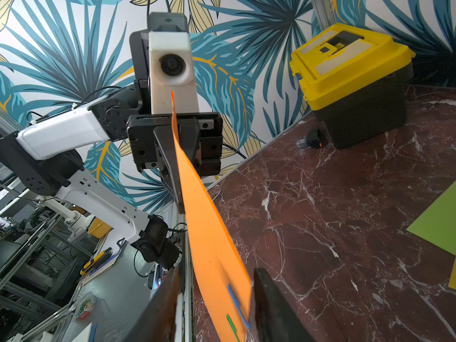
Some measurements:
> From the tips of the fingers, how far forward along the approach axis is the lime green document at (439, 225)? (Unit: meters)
0.153
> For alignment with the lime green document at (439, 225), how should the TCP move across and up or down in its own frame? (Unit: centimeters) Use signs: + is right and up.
+32.1, -10.3
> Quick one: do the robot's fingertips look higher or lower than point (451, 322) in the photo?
higher
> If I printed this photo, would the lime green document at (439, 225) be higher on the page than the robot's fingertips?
yes
